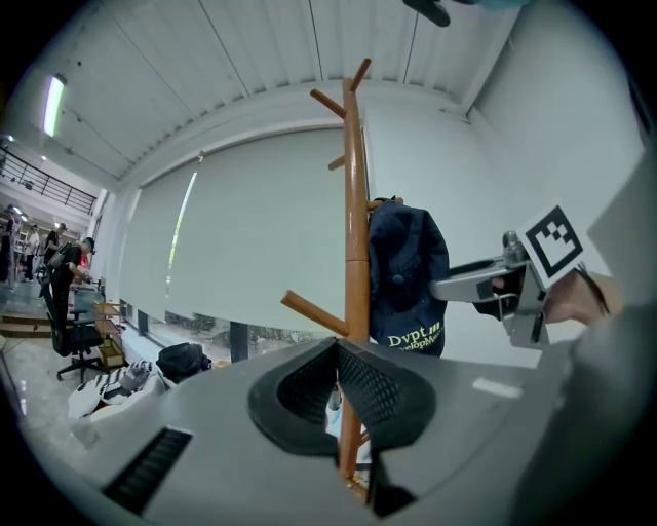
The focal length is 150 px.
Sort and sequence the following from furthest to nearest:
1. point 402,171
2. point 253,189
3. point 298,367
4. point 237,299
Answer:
point 253,189 > point 237,299 > point 402,171 > point 298,367

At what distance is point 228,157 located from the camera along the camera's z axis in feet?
4.02

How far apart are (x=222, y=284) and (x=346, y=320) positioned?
46.44 inches

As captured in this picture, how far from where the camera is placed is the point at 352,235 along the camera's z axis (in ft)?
0.66

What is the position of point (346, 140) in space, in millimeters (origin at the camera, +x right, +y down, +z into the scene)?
(30, -218, 235)

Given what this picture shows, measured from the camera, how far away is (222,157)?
4.059ft

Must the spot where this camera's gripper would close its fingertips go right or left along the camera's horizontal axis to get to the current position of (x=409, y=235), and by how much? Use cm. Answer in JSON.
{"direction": "right", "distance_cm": 9.4}

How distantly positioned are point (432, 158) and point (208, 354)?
247.1 centimetres

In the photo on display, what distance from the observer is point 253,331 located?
1082 mm

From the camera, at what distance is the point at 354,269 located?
0.19 metres

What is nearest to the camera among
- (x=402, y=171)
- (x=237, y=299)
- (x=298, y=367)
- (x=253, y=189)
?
(x=298, y=367)

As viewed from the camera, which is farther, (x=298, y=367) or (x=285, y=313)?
(x=285, y=313)

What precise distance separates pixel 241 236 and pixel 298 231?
0.45 m

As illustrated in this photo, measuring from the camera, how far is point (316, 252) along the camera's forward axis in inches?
38.75

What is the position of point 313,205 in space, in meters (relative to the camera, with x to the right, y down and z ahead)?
(-0.111, -0.388, 1.039)

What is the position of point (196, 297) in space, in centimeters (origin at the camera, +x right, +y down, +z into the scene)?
(-110.3, 29.8, 103.8)

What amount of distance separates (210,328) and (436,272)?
1852mm

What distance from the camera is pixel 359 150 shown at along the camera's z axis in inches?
8.98

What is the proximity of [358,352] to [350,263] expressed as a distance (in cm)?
12.5

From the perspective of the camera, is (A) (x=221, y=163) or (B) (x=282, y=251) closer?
(B) (x=282, y=251)

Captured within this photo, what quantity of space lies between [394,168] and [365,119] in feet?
1.89

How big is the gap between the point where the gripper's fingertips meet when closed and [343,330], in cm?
7.8

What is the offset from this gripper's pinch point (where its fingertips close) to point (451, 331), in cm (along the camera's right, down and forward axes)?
(59.3, 29.2, 50.3)

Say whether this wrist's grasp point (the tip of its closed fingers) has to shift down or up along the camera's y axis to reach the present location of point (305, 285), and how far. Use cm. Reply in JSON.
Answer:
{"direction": "down", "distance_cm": 9.4}

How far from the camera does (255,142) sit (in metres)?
1.22

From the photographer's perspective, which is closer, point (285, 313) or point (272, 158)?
point (285, 313)

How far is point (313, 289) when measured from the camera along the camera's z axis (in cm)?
94.9
